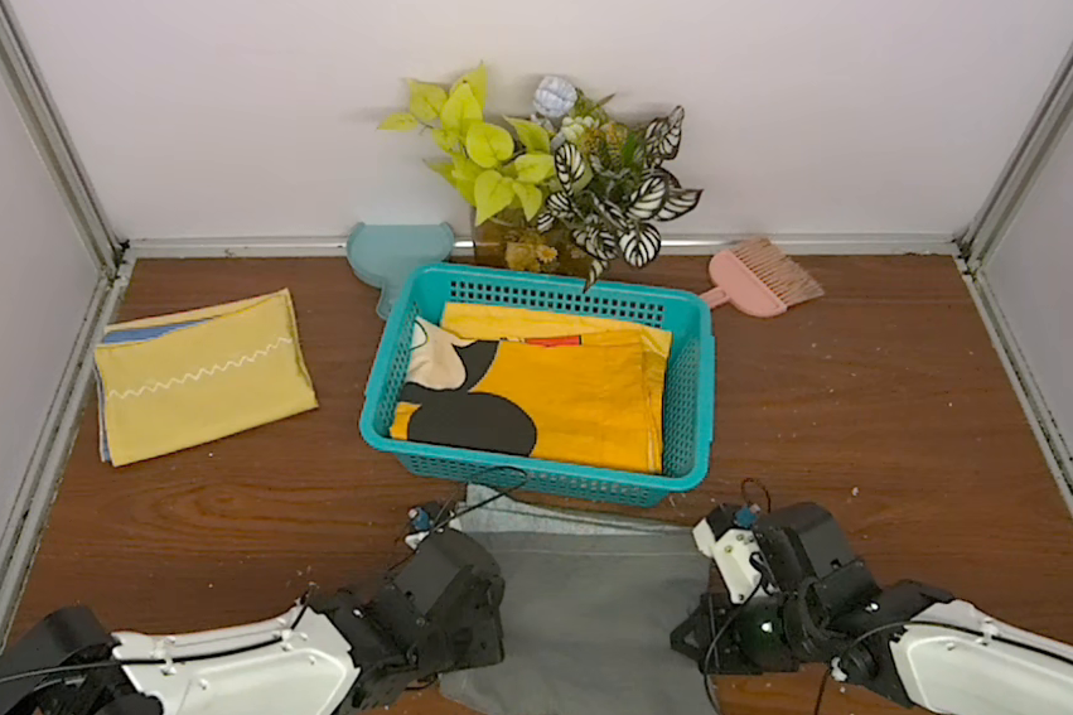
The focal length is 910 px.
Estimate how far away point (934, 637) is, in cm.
60.2
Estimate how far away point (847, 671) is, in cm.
64.6
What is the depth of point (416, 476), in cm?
100.2
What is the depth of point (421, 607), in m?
0.682
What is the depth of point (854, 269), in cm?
121.3
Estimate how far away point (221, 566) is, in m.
0.950
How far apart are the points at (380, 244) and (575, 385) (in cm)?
37.5
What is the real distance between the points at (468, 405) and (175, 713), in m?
0.575
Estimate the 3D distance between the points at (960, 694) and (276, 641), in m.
0.435
